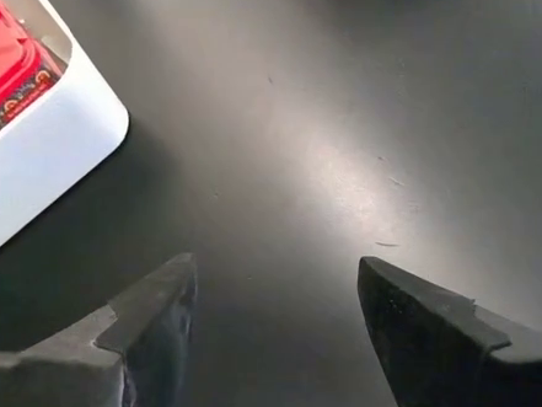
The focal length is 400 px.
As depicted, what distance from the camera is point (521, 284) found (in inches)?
8.67

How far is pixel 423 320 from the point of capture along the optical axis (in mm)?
75

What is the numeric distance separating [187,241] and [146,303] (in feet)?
0.576

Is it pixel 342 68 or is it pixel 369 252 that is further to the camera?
pixel 342 68

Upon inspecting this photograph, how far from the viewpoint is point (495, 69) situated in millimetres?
254

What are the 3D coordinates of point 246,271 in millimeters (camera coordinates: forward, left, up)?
(238, 15, -41)

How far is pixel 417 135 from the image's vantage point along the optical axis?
0.814 feet

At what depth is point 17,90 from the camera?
20.0cm

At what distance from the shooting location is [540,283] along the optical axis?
0.219 metres

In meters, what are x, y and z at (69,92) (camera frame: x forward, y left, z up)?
(0.198, 0.104, 0.057)

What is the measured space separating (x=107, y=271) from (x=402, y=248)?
0.593ft

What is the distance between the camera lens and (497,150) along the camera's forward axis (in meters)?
0.240

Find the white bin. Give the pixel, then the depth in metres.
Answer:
(28, 164), 0.215 metres

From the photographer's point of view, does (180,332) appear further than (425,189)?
No

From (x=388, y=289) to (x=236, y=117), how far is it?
0.200m

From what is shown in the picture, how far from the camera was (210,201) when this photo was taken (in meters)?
0.252

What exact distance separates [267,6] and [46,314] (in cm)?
25.9

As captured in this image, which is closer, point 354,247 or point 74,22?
point 354,247
